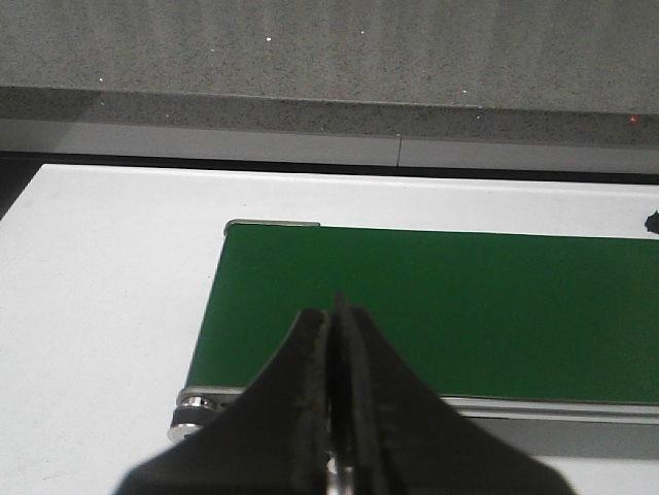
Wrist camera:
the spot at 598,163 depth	59 cm
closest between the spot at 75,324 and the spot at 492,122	The spot at 75,324
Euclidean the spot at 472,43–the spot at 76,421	59 cm
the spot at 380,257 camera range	40 cm
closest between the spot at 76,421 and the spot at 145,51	The spot at 76,421
